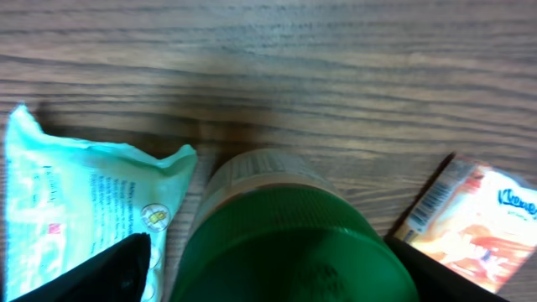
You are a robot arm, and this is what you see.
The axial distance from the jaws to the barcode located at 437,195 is 1.9 inches.
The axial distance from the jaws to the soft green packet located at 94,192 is 0.9 inches.
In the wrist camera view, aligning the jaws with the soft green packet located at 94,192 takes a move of 2.8 inches to the left and 0.3 inches up.
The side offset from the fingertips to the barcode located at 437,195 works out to 3.5 inches to the right.
